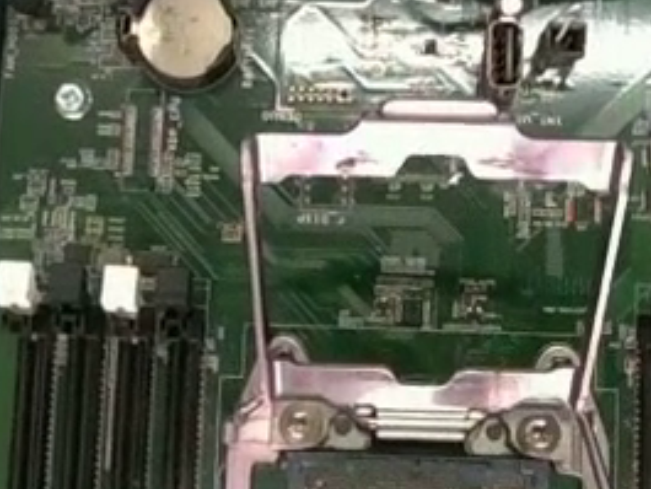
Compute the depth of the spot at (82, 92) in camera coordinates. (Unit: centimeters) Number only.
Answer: 20.6
